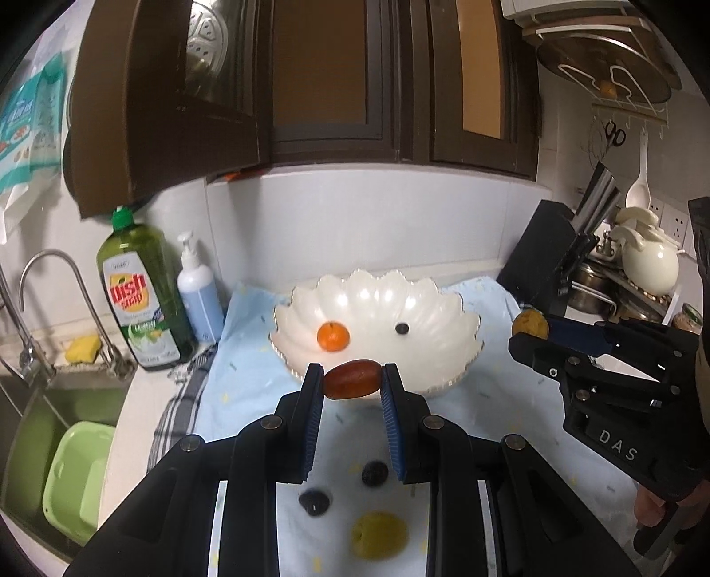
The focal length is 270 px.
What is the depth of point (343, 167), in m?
0.409
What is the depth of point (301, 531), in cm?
17.9
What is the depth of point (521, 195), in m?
0.511
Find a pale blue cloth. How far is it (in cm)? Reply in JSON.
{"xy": [249, 395], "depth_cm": 32.3}
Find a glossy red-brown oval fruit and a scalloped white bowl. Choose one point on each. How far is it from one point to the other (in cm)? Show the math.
Glossy red-brown oval fruit: pixel (352, 377), depth ≈ 11.6 cm
Scalloped white bowl: pixel (444, 311), depth ≈ 41.5 cm
Difference across the image ≈ 14.7 cm
Depth difference = 41.5 − 11.6 = 29.9 cm
Distance = √(difference across the image² + depth difference²) = √(14.7² + 29.9²) = 33.3 cm
